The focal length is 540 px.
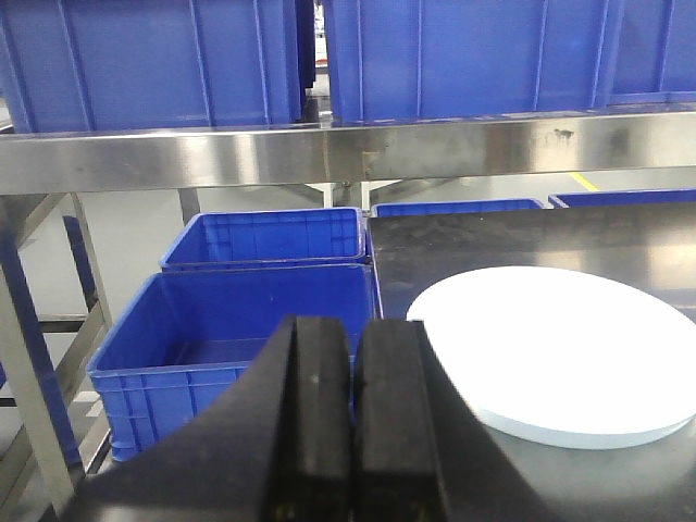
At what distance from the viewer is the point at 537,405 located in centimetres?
30.3

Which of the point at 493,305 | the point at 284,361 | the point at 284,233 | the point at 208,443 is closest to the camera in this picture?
the point at 208,443

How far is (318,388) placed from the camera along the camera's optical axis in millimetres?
94

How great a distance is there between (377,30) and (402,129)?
117 millimetres

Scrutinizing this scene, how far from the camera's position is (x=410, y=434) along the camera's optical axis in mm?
78

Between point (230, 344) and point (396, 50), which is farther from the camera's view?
point (230, 344)

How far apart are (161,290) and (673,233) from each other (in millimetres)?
834

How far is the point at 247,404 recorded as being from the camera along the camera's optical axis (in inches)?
3.22

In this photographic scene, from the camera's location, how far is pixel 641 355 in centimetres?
34.3

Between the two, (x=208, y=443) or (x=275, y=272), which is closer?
(x=208, y=443)

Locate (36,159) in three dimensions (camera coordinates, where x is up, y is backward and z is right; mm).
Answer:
(83, -579, -318)

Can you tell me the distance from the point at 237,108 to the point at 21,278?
415 mm

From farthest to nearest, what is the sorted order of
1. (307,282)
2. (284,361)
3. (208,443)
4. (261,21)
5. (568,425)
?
(307,282)
(261,21)
(568,425)
(284,361)
(208,443)

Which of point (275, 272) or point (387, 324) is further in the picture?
point (275, 272)

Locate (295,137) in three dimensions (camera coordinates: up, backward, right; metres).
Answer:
(0.107, -0.575, -0.042)

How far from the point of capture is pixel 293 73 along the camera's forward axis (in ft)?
2.055

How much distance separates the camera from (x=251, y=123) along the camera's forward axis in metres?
0.625

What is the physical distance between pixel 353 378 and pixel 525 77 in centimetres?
59.1

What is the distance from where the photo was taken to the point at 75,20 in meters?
0.571

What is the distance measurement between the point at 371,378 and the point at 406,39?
1.881 ft

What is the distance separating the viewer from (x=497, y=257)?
19.66 inches

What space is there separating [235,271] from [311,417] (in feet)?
3.439

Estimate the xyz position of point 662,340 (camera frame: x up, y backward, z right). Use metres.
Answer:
(-0.066, -0.345, 0.209)
